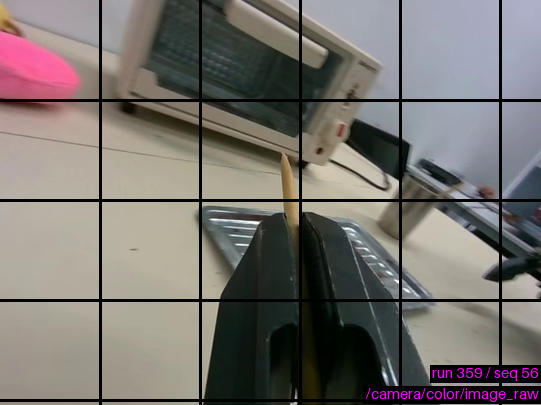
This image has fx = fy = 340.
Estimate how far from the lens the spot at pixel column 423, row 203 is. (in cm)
45.2
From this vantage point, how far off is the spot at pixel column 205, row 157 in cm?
39.6
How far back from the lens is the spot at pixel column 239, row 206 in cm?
33.0
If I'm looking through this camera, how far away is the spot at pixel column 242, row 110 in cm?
43.6
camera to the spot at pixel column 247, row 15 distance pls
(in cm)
34.2
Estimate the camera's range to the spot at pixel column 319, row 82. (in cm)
44.0
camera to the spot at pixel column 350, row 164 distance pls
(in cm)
72.9
